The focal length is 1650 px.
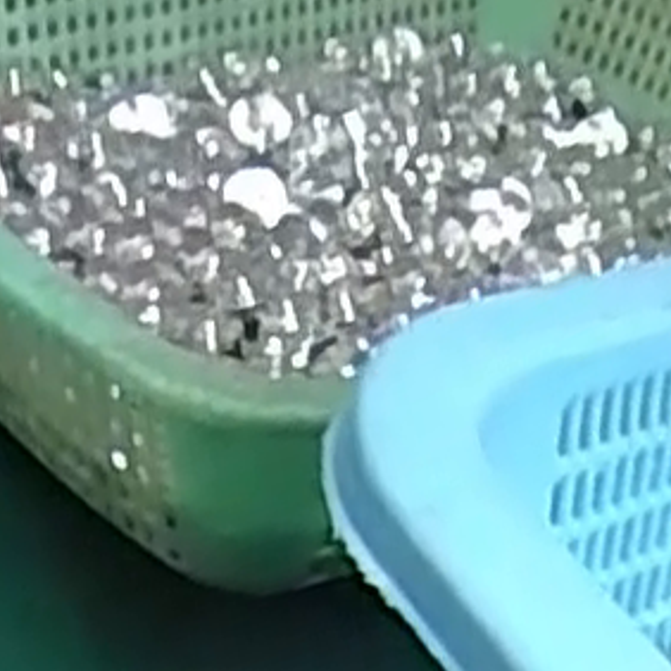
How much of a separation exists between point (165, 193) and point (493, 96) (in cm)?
14.9

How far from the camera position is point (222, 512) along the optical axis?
1.020 ft

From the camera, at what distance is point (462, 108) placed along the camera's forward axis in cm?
50.5

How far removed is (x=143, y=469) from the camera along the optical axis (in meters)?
0.311

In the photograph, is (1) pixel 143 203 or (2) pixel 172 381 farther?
(1) pixel 143 203

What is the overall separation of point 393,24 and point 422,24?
0.013 meters

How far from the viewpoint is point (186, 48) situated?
486 millimetres

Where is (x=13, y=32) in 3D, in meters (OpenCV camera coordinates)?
(-0.087, -0.082, 0.447)

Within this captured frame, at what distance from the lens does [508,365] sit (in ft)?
0.788

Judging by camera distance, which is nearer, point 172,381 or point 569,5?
point 172,381

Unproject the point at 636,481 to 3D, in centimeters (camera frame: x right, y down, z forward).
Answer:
(4.9, 2.4, 26.8)

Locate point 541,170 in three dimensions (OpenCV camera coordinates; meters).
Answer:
(0.058, -0.047, 0.469)

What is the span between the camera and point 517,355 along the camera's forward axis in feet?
0.792

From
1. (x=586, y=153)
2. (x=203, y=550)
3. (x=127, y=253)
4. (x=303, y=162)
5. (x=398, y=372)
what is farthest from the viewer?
(x=586, y=153)

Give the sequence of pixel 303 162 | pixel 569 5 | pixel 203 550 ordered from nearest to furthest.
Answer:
pixel 203 550 < pixel 303 162 < pixel 569 5

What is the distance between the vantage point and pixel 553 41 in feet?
1.814

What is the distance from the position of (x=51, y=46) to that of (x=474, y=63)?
139 millimetres

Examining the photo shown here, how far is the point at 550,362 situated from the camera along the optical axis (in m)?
0.245

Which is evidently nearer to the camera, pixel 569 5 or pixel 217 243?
pixel 217 243

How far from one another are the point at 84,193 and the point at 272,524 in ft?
0.367

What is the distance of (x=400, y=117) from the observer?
0.454 metres

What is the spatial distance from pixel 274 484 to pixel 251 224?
0.364 feet

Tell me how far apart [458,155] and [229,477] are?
16.9 cm
